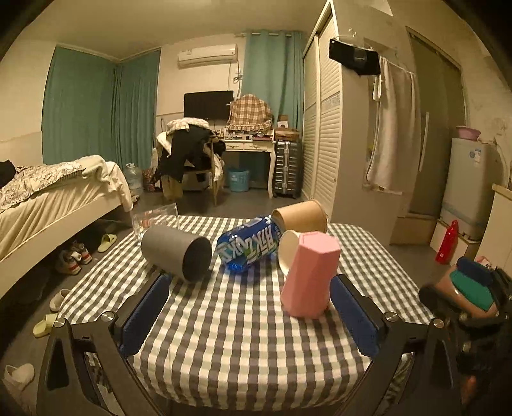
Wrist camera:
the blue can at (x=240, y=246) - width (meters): 0.058
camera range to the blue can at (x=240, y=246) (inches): 10.6
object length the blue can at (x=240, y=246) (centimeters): 10.6
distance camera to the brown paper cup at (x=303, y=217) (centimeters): 35.6
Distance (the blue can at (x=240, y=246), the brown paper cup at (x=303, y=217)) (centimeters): 14.7
